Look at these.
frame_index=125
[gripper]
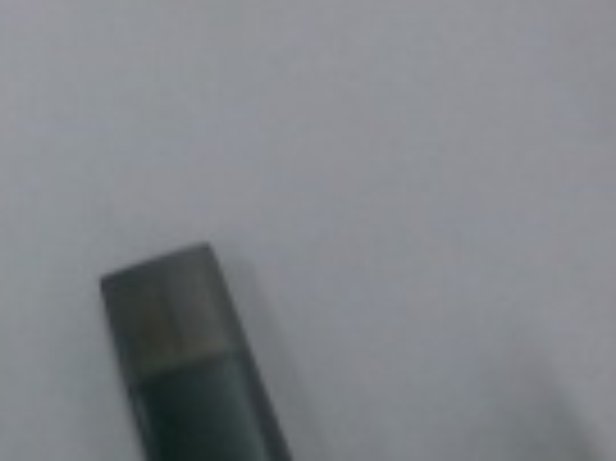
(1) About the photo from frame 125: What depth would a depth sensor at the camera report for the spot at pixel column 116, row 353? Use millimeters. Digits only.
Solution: 131
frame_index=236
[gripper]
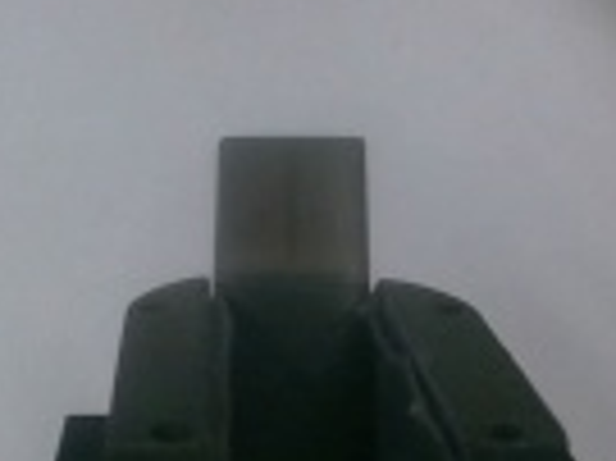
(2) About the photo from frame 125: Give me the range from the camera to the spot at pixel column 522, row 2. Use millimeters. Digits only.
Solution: 153
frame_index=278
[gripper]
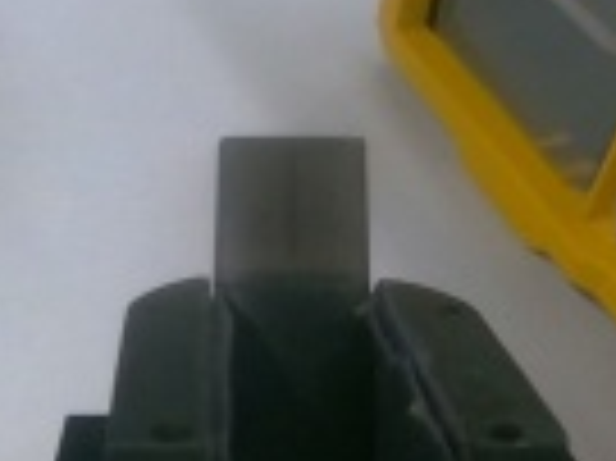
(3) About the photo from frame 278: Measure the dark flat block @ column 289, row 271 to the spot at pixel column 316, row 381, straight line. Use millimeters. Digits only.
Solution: 12
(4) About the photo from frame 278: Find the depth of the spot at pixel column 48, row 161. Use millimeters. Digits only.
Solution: 394
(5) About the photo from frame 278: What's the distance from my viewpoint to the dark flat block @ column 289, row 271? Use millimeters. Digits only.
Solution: 109
